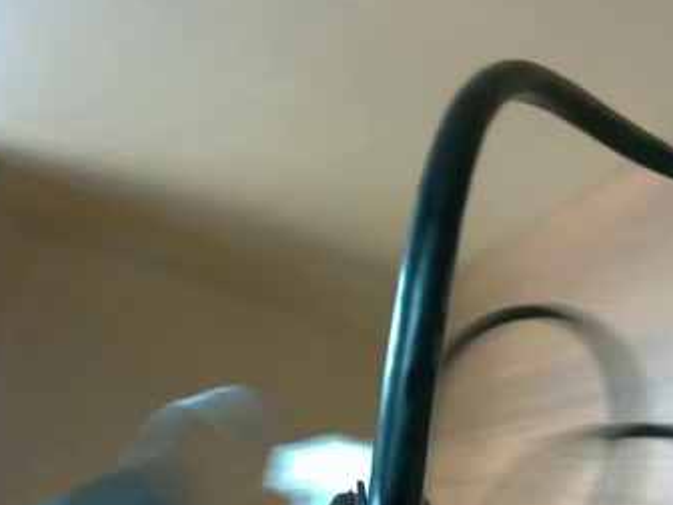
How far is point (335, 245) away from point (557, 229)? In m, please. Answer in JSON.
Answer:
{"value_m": 0.409}
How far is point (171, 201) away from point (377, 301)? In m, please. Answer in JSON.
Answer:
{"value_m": 0.373}
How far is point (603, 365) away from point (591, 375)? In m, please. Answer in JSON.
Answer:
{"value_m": 0.017}
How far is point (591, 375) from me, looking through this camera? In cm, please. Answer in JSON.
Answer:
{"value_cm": 60.4}
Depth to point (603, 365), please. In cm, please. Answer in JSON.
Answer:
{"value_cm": 59.3}
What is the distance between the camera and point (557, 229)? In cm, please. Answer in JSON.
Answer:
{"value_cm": 76.5}
